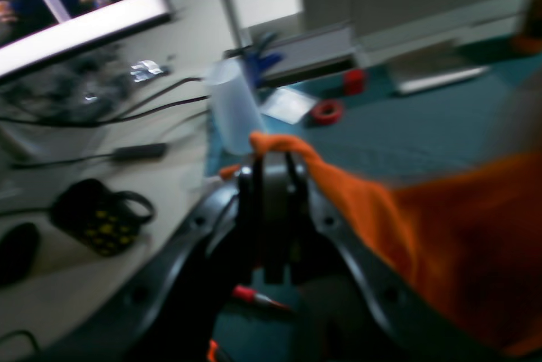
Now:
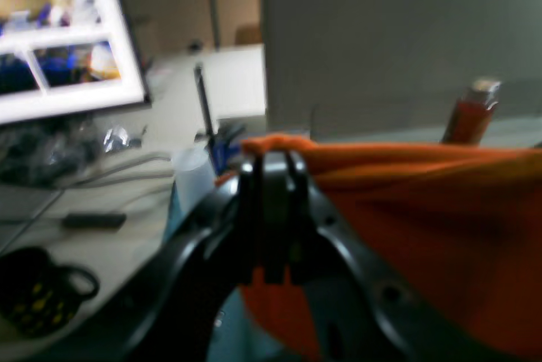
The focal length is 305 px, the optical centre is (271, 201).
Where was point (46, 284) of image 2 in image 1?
[108, 212]
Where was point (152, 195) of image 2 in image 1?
[189, 122]
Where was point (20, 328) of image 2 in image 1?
[95, 249]
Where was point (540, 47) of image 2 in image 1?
out of view
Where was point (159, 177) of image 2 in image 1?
[193, 101]
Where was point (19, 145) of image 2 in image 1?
[56, 90]
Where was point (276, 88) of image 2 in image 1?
out of view
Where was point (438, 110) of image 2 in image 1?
out of view
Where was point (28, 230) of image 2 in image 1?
[84, 167]
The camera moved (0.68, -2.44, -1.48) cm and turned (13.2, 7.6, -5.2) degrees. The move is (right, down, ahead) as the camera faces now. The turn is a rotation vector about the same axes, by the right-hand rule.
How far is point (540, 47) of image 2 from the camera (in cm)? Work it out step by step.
Same point in image 1: out of view, so can't triangulate
Estimated depth ~ 58.5 cm
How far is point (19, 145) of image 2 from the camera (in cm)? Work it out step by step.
Same point in image 1: (56, 90)
Lens distortion: small
With the camera's turn undone = (56, 90) rotated by (-13.2, -7.6, 5.2) degrees = (15, 136)
Disparity in y = 136 - 145 = -9 px, too small to triangulate
Estimated depth ~ 73.4 cm
